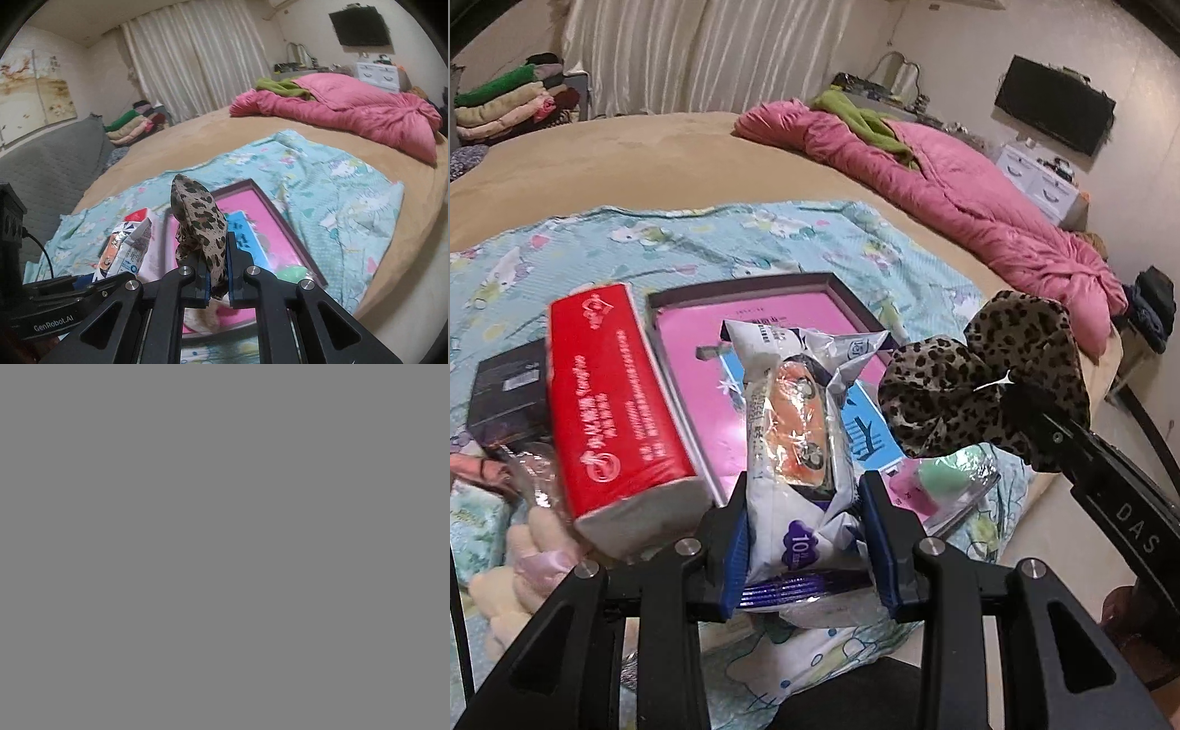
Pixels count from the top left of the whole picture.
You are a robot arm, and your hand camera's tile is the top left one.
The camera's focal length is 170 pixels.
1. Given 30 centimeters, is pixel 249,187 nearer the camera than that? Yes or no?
no
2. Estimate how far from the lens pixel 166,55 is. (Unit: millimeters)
Close to 2035 millimeters.
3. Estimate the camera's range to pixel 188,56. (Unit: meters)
It's 2.139 meters away.
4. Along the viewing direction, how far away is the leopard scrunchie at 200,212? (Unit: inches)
It's about 4.0 inches away.
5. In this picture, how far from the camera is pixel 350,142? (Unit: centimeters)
Depth: 45.2 centimeters.
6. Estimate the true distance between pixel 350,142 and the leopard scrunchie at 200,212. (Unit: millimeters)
It's about 603 millimeters.
